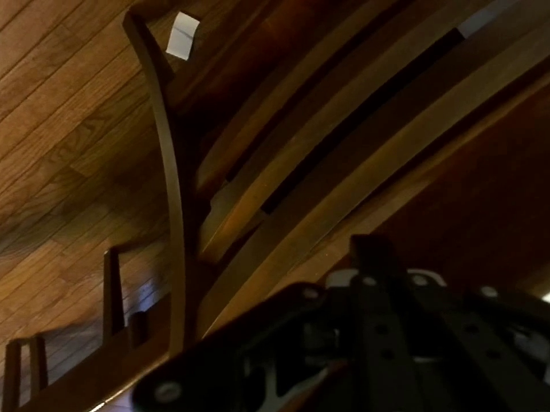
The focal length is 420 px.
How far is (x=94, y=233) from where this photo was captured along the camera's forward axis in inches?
50.89

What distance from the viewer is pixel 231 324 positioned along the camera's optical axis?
102 mm

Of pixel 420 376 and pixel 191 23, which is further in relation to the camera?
pixel 191 23

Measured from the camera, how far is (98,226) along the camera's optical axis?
4.192 ft

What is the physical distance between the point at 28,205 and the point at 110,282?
299 mm

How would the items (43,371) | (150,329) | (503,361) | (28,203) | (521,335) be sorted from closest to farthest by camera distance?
(503,361)
(521,335)
(150,329)
(28,203)
(43,371)

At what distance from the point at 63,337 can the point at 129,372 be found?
132.5cm

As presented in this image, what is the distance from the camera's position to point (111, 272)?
1.26 metres

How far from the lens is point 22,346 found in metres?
1.49

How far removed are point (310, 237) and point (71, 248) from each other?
1.29 meters

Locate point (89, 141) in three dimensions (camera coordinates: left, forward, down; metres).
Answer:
(0.470, 1.098, -0.165)

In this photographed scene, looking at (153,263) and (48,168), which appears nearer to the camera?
(48,168)

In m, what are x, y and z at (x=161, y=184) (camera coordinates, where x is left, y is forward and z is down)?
(0.327, 1.242, -0.062)

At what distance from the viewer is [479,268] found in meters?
0.15

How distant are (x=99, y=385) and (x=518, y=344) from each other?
447mm

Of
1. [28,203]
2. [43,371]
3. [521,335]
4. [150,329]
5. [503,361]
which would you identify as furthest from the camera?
[43,371]

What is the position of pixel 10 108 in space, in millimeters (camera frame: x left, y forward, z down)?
(602, 1000, -223)

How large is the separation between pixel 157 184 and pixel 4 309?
2.207 feet

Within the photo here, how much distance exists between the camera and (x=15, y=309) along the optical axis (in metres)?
1.41

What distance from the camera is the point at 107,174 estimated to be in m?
1.18

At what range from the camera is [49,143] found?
1.08 meters

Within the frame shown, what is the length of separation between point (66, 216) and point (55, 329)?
53.2 cm

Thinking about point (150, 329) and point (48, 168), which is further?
point (48, 168)
